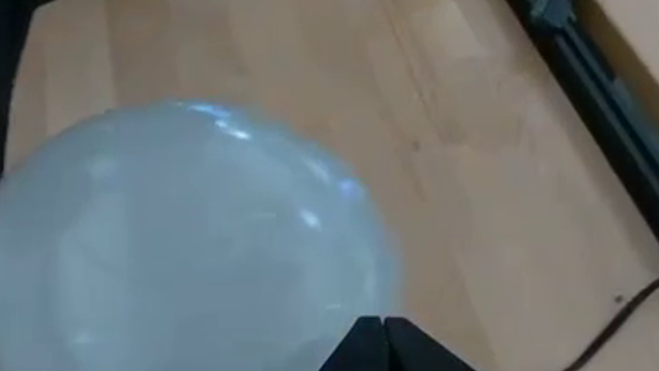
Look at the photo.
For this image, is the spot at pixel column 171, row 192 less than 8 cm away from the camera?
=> nope
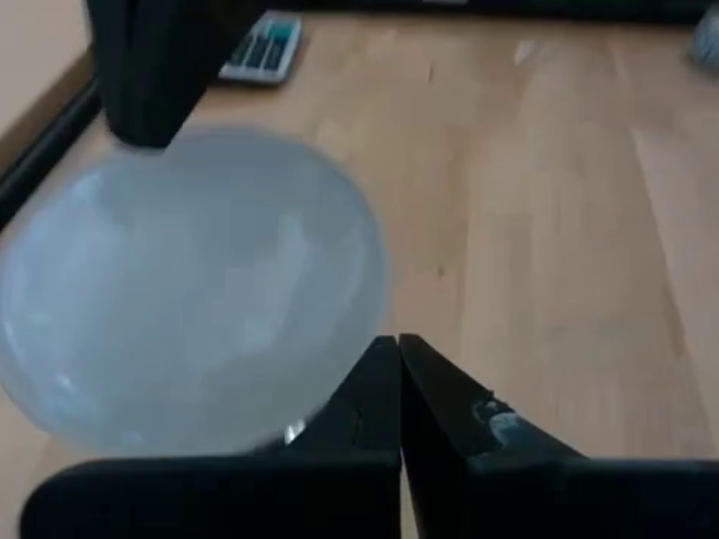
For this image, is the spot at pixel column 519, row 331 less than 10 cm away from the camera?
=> nope
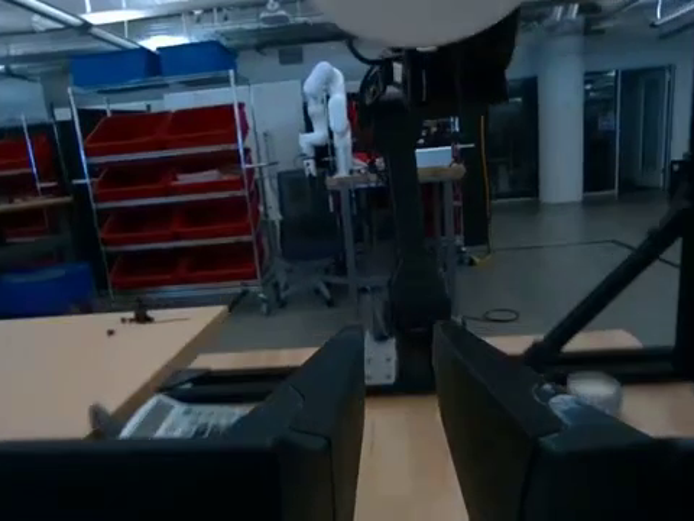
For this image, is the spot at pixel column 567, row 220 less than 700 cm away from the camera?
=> yep
